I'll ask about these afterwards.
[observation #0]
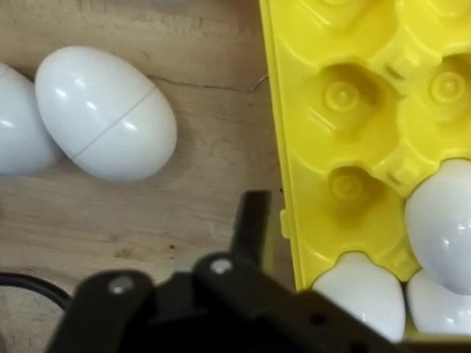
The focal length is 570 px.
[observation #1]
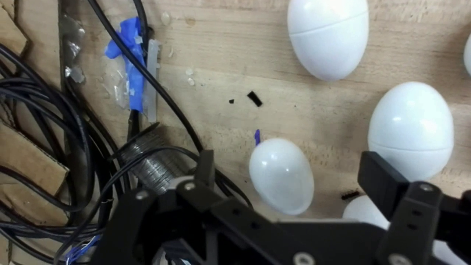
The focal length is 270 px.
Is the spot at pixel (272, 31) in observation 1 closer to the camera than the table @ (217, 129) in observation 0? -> Yep.
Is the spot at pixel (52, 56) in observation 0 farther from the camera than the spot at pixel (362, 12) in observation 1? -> Yep.
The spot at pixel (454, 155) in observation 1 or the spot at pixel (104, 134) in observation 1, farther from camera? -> spot at pixel (104, 134) in observation 1
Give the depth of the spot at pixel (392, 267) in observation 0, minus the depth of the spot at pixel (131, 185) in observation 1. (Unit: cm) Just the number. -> -3.9
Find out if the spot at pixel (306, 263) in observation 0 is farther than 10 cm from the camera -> Yep.
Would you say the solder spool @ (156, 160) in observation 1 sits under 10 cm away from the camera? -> Nope.
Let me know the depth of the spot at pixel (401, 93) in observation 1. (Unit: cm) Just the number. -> 15.1
